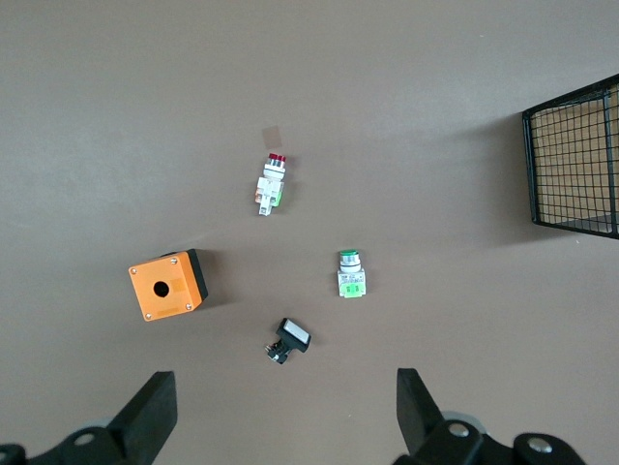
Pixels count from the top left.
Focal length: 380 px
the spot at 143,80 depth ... 520 millimeters
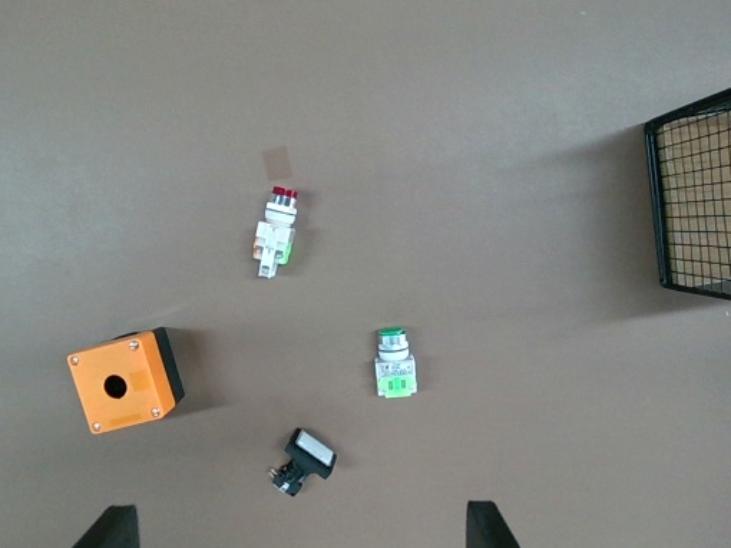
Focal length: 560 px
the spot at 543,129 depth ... 533 millimeters
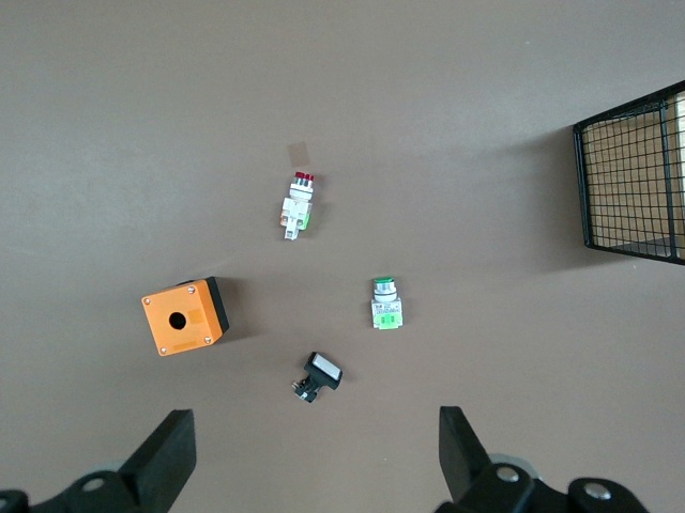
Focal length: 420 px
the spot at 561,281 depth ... 540 millimeters
